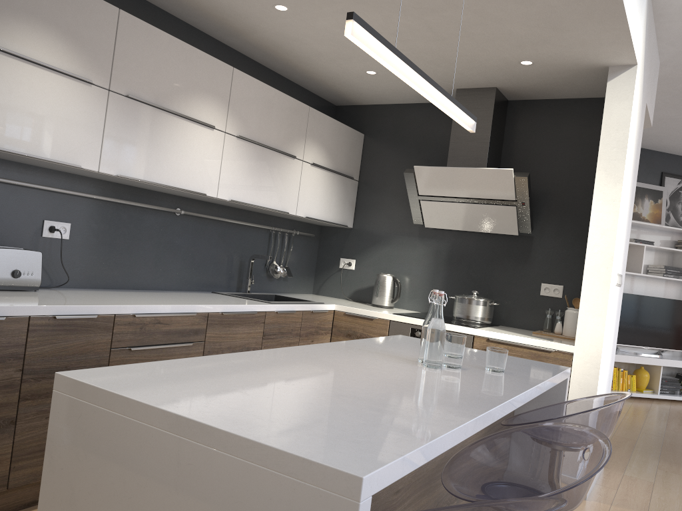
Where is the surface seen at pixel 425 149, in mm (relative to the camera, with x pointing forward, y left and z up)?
(4668, -666, 840)

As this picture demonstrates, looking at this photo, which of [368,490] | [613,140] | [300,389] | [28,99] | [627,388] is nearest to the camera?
[368,490]

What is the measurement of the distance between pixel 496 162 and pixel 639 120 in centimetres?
95

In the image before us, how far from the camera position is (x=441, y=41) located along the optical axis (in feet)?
11.2

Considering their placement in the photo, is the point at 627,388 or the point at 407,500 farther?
the point at 627,388

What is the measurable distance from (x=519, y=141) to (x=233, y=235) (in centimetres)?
217

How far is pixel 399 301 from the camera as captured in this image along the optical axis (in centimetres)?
469

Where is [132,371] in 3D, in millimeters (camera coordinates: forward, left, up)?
(1430, 506, -281)

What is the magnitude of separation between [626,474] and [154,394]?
3.69 metres

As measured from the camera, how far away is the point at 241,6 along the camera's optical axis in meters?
3.27

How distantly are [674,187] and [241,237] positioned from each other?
5.82m

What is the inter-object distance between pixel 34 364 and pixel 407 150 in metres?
3.23

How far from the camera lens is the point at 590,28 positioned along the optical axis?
2.99 metres

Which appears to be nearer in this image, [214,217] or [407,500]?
[407,500]

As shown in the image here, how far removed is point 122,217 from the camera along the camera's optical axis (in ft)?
11.0

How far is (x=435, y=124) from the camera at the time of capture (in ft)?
15.2

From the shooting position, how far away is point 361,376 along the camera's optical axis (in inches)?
67.8

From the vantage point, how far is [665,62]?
454 cm

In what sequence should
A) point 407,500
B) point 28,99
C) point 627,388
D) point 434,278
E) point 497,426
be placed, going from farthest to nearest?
point 627,388
point 434,278
point 28,99
point 497,426
point 407,500

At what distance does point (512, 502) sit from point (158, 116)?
2570 mm

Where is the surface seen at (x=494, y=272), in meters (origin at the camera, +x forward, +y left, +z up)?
(4.32, -1.12, -0.12)

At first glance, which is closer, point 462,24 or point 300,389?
point 300,389

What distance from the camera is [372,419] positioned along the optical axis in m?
1.27
